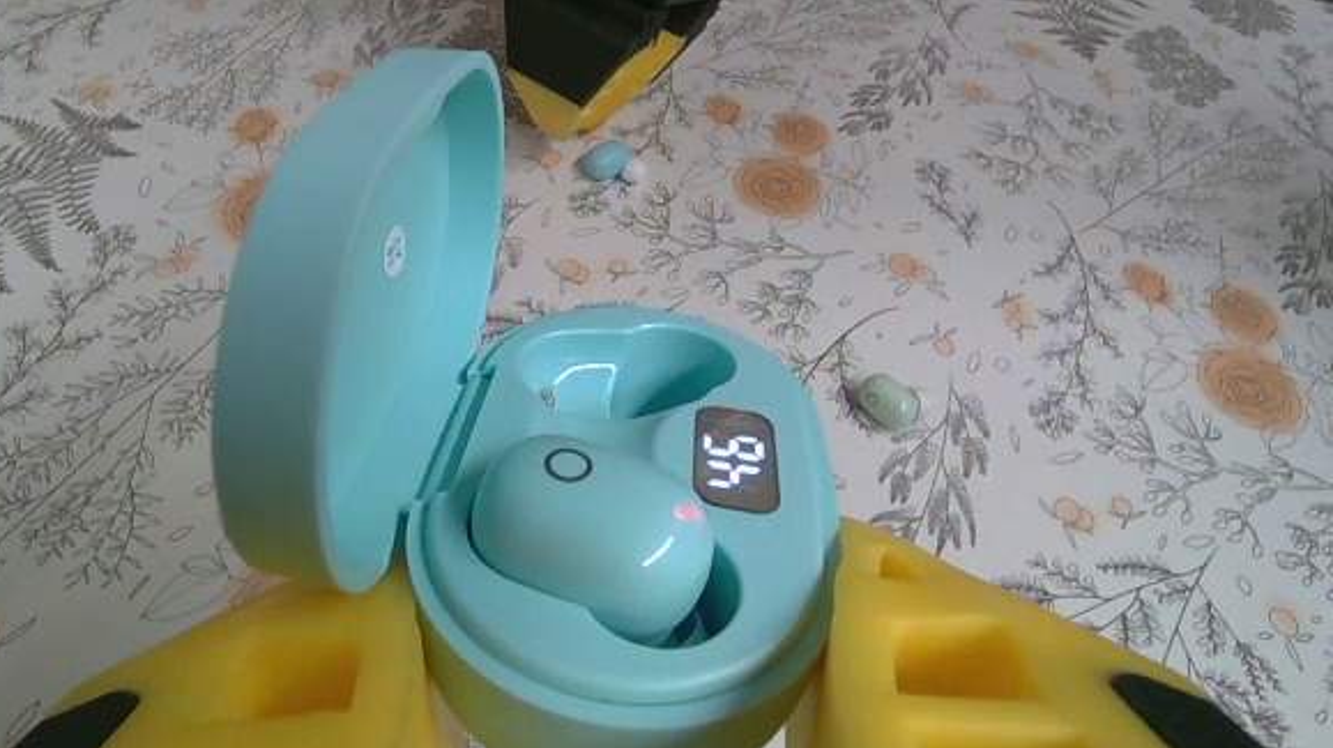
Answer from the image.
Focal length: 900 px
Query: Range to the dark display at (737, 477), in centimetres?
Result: About 8.7 centimetres from the camera.
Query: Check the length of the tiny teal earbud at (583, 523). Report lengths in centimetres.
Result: Estimated 2.0 centimetres.
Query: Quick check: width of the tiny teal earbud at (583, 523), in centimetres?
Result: Somewhere near 1.3 centimetres.
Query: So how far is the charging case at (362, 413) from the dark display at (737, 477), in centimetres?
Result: Somewhere around 3.6 centimetres.
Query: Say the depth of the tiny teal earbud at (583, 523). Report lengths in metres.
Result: Depth: 0.072 metres.
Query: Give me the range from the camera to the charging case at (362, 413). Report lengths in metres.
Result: Close to 0.083 metres.
